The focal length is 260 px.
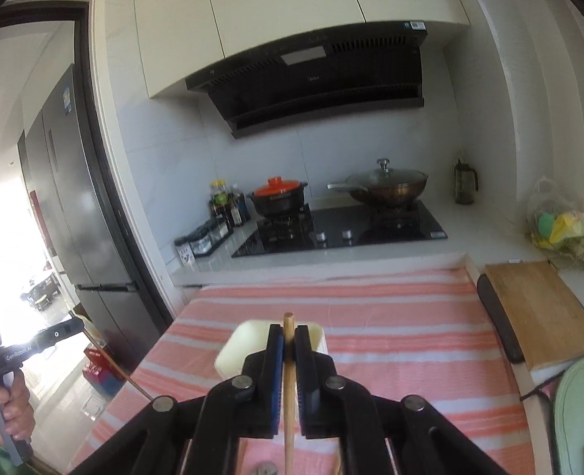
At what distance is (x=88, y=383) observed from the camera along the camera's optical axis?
1.361 metres

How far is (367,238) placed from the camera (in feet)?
2.641

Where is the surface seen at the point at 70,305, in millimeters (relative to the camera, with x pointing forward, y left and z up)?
(1760, 2214, -610)

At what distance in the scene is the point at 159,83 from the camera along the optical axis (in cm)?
80.5

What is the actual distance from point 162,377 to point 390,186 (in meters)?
0.840

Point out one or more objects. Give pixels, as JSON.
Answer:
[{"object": "wooden cutting board", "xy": [541, 309]}]

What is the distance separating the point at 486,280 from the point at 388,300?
0.840 ft

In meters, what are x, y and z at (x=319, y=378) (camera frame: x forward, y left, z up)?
(0.074, -0.009, -0.046)

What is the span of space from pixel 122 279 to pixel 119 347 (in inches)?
30.04

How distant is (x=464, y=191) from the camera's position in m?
0.926

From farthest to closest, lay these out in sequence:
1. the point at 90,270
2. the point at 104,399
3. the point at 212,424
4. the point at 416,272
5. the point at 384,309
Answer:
the point at 104,399
the point at 90,270
the point at 416,272
the point at 384,309
the point at 212,424

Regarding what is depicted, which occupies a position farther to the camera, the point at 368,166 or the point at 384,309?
the point at 368,166

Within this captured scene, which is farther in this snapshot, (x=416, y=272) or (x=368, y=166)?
(x=368, y=166)

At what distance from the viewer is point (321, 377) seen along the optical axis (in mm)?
75

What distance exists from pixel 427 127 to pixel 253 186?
0.914m

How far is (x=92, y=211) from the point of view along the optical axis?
82.0cm

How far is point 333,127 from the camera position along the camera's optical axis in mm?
1095

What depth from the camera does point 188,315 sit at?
2.324 ft
